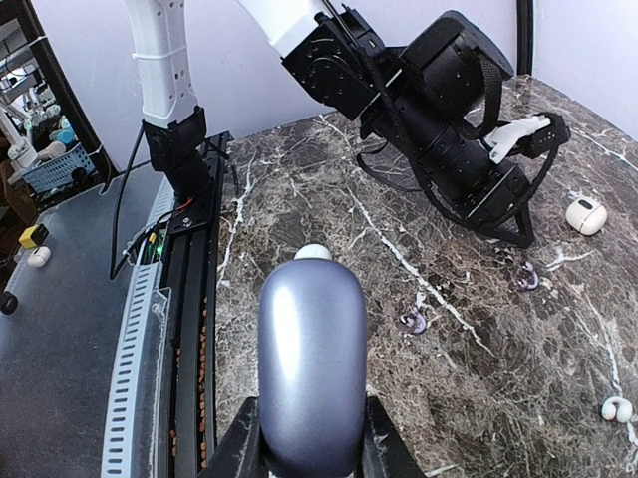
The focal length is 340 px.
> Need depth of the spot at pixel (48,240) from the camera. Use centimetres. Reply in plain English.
Measured from the camera, the spot at pixel (48,240) is 56.5 cm away.
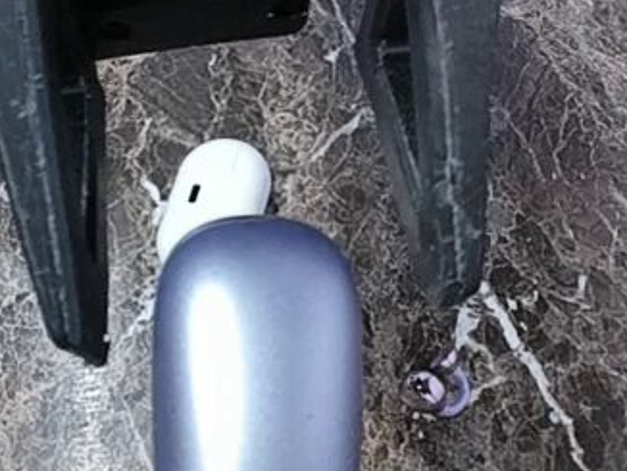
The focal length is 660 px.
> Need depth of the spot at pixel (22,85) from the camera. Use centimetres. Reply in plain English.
Measured from the camera, the spot at pixel (22,85) is 8.8 cm away.
